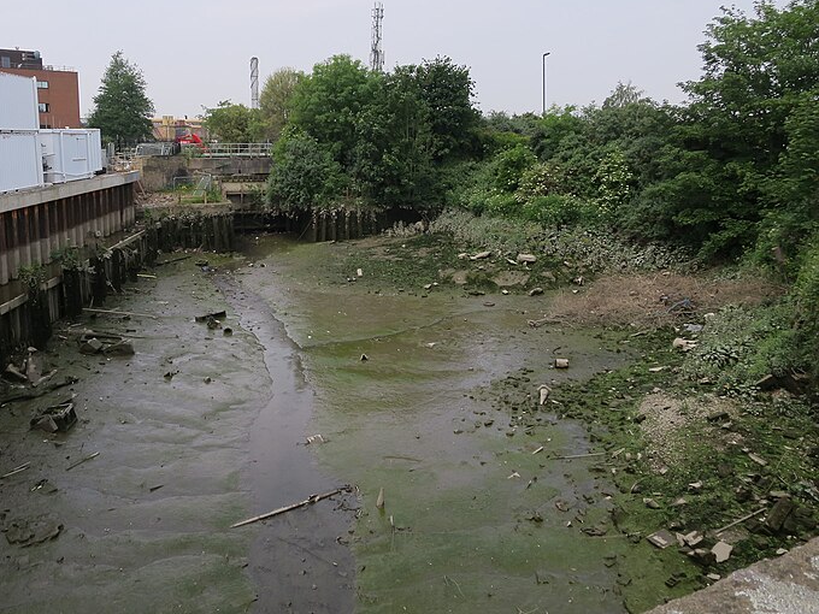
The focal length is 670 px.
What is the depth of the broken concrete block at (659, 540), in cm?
802.3
